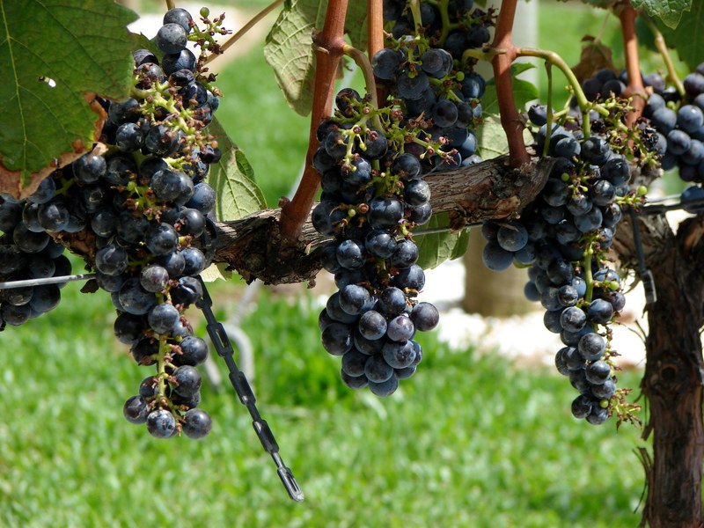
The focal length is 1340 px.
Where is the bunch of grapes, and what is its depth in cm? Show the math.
Pixel: (572, 258)
Edges: (561, 126), (590, 421)
Apparent size = sqrt((590 - 561)^2 + (421 - 126)^2) = 296 px
Real size: about 17.2 cm
Depth = focal length * real size / apparent size = 1340 * 17.2 / 296 = 77.9 cm
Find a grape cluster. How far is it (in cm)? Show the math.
Pixel: (158, 226)
Edges: (158, 437), (165, 15)
Apparent size = sqrt((165 - 158)^2 + (437 - 15)^2) = 422 px
Real size: about 21.1 cm
Depth = focal length * real size / apparent size = 1340 * 21.1 / 422 = 67.0 cm
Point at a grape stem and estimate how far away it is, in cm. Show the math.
Pixel: (549, 108)
Edges: (546, 157), (549, 62)
Apparent size = sqrt((549 - 546)^2 + (157 - 62)^2) = 95 px
Real size: about 5.6 cm
Depth = focal length * real size / apparent size = 1340 * 5.6 / 95 = 79.0 cm
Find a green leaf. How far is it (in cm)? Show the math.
Pixel: (233, 179)
Edges: (216, 119), (242, 216)
Apparent size = sqrt((242 - 216)^2 + (216 - 119)^2) = 100 px
Real size: about 6.1 cm
Depth = focal length * real size / apparent size = 1340 * 6.1 / 100 = 81.7 cm
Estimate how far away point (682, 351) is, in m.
0.931
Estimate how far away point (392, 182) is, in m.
0.688
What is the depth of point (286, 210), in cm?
74.4
